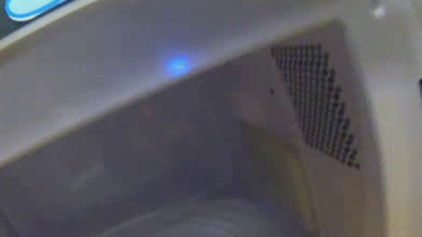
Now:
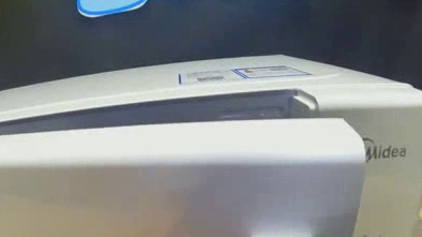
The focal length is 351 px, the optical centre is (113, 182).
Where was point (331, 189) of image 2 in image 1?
moved
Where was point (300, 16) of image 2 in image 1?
out of view
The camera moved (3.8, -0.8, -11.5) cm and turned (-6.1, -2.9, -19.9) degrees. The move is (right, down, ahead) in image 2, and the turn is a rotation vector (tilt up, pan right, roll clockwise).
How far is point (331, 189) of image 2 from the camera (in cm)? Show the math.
Same point in image 1: it moved, so can't triangulate
Depth ~ 9.1 cm
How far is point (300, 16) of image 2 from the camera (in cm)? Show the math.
Same point in image 1: out of view, so can't triangulate
Depth ~ 39.6 cm
